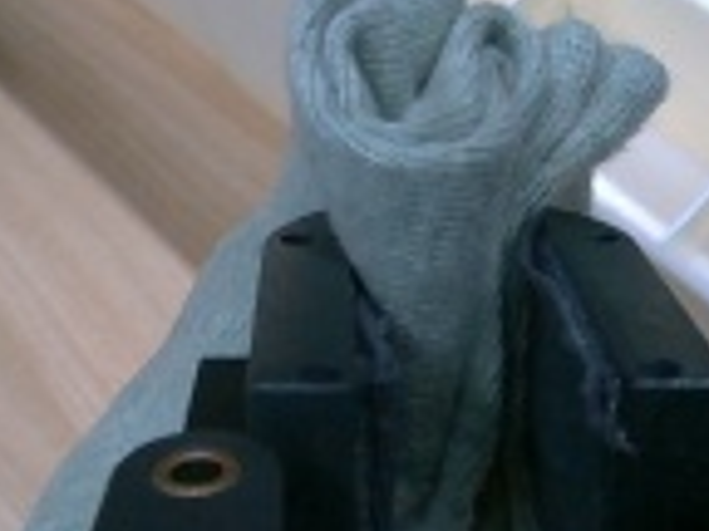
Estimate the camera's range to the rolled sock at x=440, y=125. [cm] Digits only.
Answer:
8.8
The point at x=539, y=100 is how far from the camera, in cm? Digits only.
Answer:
8.9
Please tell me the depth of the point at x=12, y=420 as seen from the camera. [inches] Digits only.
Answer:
9.5
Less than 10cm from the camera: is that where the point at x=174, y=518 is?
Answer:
yes
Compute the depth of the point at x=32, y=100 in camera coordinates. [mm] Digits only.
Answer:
276
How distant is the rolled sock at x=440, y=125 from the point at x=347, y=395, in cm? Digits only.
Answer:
2.7
